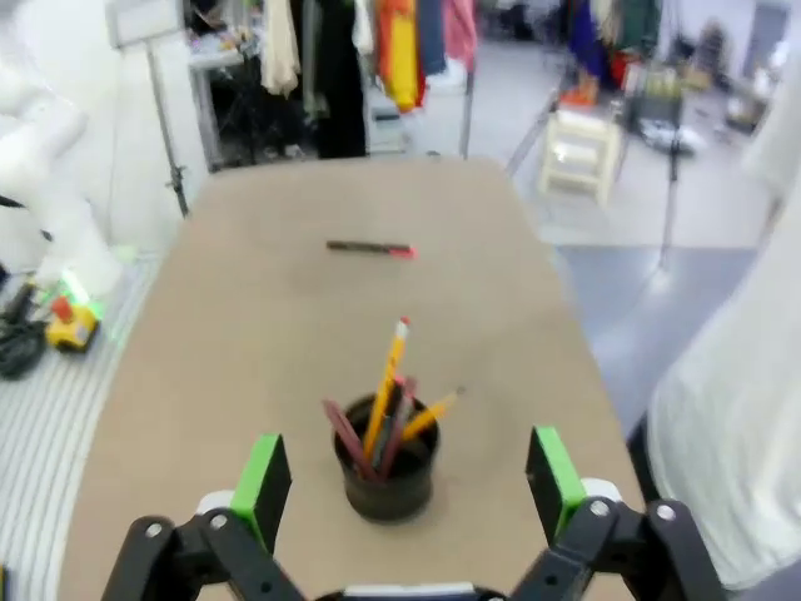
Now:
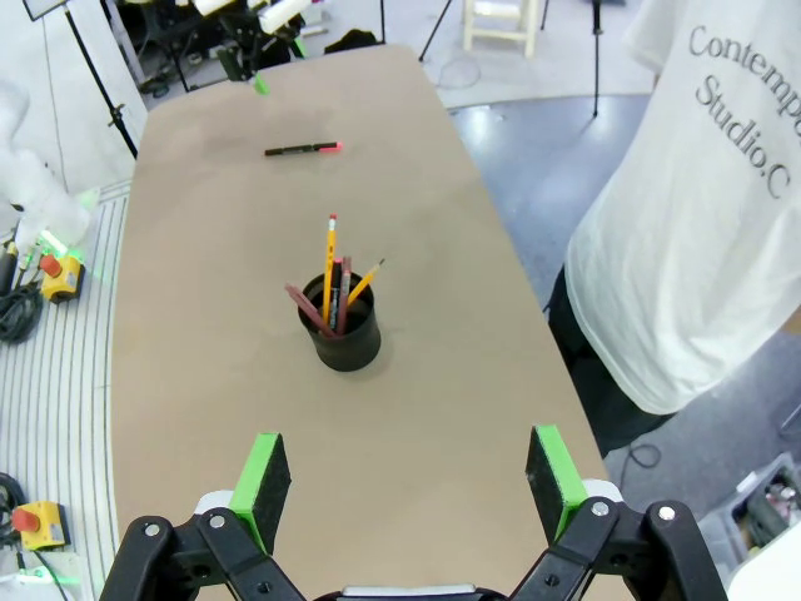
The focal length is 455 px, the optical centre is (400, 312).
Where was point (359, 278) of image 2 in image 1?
[423, 408]
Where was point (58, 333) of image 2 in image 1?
[53, 386]
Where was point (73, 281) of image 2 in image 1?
[83, 333]
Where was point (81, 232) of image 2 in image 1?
[109, 285]
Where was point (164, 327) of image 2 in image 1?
[163, 414]
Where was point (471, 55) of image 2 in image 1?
[545, 197]
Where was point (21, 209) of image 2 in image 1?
[50, 239]
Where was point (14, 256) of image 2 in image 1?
[31, 287]
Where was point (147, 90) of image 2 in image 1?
[218, 173]
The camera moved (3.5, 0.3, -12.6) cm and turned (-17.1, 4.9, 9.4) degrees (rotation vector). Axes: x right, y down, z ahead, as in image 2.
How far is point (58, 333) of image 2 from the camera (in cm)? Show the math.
In image 1: (53, 386)
Lens distortion: too large to triangulate
Depth by eye: about 73.9 cm
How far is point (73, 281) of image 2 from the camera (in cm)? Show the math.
In image 1: (83, 333)
Lens distortion: too large to triangulate
Depth by eye: about 75.8 cm
